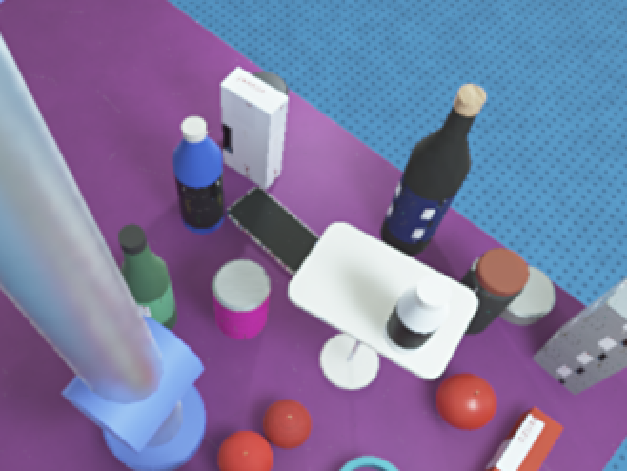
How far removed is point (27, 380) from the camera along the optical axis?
2.598 feet

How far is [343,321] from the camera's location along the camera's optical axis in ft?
2.128

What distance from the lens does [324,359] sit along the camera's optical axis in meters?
0.850

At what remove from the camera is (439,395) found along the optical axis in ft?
2.651

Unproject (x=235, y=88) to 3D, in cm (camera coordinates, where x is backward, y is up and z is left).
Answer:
(-85.8, 19.8, 11.0)

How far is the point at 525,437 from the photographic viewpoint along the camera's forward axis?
79.3 centimetres

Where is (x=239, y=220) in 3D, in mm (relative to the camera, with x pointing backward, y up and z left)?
(-948, 22, 117)

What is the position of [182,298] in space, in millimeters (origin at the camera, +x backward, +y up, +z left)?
(-880, -93, 194)

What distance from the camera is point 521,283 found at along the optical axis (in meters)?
0.786

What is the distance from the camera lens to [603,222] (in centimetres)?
199.0

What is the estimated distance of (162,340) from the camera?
597mm

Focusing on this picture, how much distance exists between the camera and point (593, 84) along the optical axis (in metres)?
2.275
